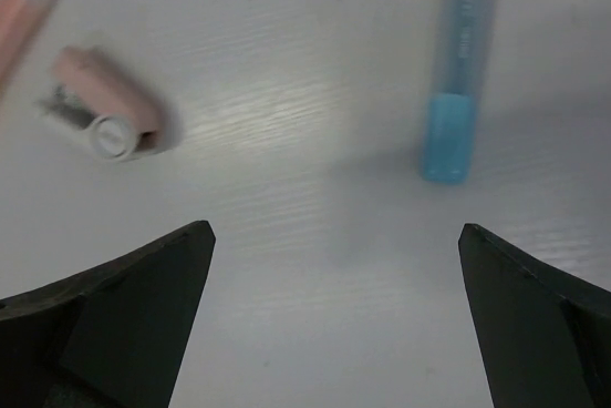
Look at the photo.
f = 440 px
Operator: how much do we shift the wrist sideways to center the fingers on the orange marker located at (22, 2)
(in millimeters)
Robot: My estimate is 174 mm left.
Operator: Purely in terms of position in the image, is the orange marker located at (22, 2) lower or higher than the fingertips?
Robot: The orange marker located at (22, 2) is higher in the image.
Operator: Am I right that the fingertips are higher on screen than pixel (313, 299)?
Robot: Yes.
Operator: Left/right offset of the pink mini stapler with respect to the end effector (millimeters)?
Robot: Looks like 128 mm left.
